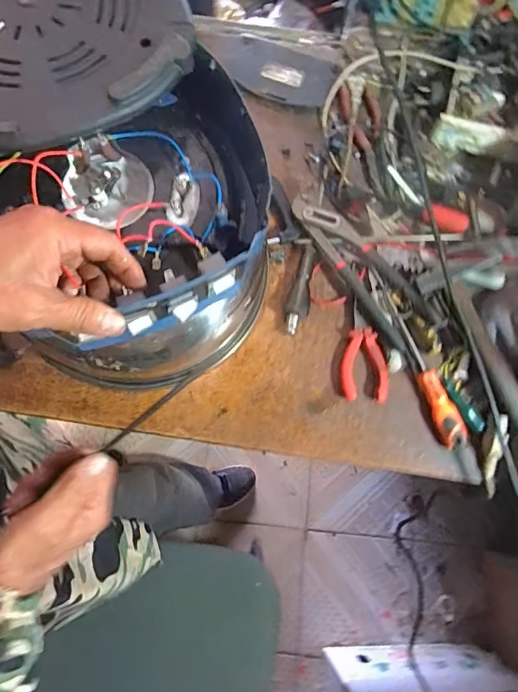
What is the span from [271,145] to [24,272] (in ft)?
1.43

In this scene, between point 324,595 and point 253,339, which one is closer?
point 253,339

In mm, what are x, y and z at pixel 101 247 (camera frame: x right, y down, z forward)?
(-109, -68, 302)

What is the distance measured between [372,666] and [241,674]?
1.015 feet

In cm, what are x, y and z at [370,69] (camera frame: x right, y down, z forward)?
(16.4, -40.7, 64.3)

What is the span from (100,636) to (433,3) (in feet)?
4.74

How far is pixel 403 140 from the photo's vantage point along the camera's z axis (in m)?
0.59

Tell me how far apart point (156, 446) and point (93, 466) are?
3.180ft

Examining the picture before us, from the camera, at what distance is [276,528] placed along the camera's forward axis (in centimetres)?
122.3

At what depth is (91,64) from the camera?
350mm

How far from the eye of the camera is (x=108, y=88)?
1.114 ft

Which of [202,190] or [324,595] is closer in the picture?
[202,190]

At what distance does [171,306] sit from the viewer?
1.113 feet

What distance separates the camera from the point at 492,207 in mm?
561

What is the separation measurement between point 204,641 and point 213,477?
372mm

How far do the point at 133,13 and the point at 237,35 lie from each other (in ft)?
1.14

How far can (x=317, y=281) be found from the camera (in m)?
0.56

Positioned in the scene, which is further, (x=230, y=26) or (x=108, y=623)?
(x=108, y=623)

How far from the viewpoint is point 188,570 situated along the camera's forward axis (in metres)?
1.20

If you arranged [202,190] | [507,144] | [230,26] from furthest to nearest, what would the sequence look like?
[230,26]
[507,144]
[202,190]

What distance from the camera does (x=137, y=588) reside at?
1211 millimetres

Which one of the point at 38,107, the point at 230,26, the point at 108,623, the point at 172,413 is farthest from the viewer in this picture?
the point at 108,623

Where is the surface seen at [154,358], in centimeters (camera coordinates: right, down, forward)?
(-10.7, 1.3, 44.8)
